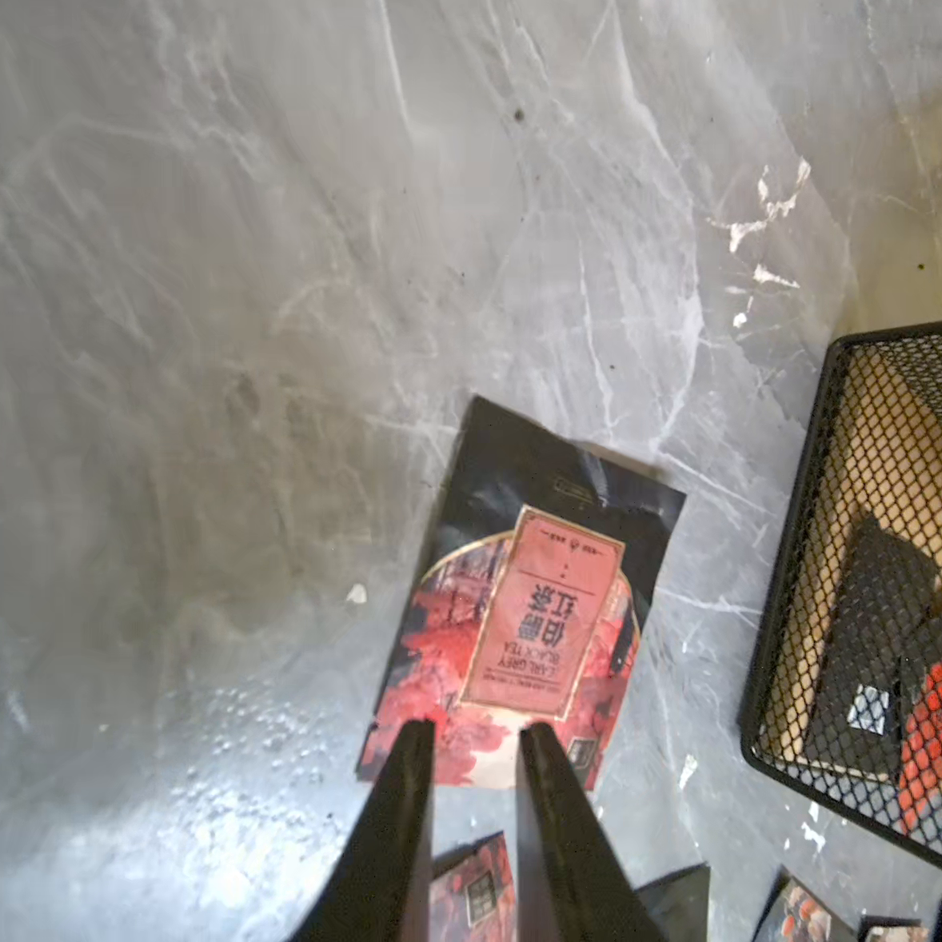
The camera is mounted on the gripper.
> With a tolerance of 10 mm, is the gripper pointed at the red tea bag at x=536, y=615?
No
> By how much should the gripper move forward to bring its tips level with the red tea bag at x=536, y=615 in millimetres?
49
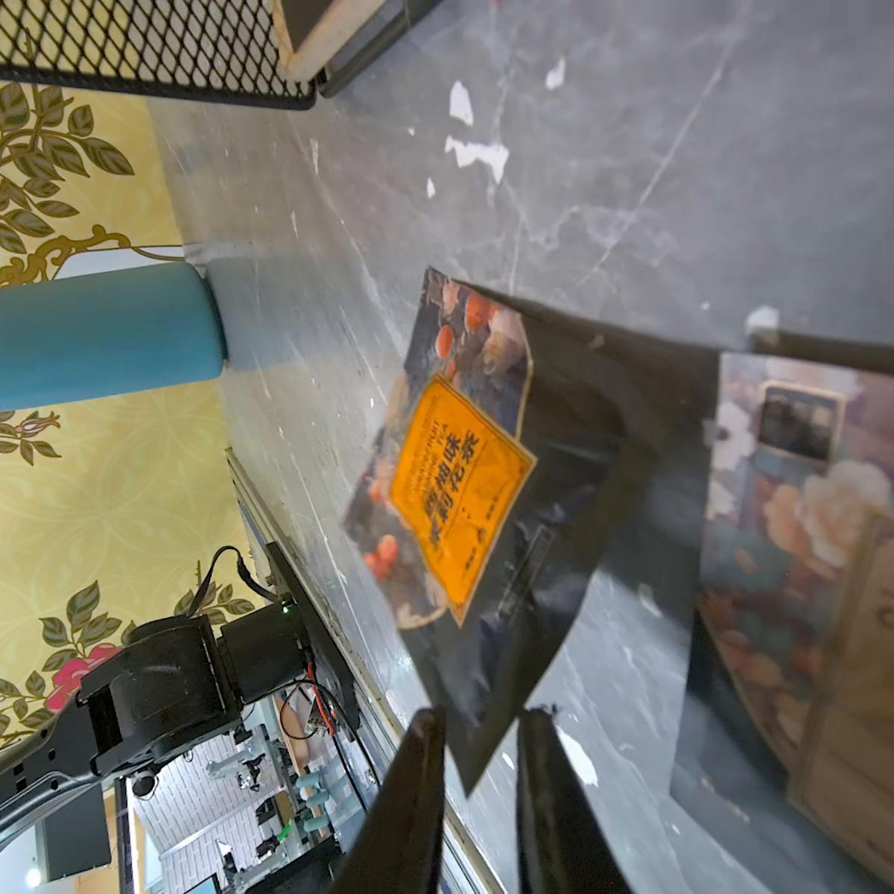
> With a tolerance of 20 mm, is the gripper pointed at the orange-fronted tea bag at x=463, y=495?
No
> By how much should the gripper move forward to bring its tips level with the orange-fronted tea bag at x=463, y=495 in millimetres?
20
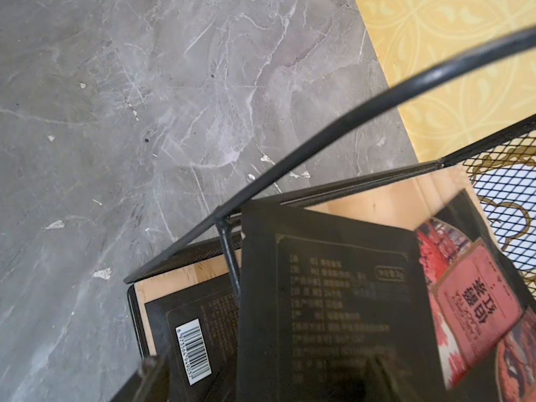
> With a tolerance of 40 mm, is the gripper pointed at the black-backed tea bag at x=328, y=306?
Yes
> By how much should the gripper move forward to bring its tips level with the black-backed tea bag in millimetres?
13
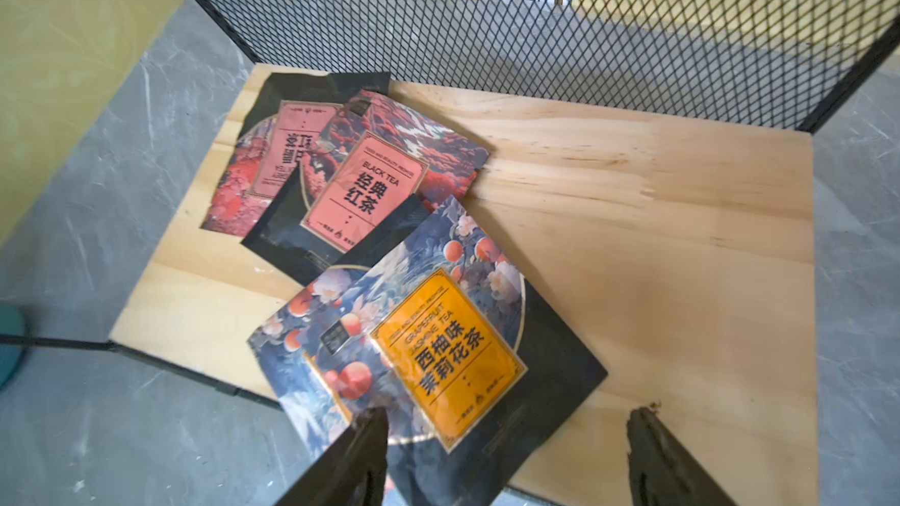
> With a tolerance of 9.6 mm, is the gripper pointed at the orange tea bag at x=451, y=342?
No
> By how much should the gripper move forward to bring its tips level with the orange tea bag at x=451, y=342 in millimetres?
36
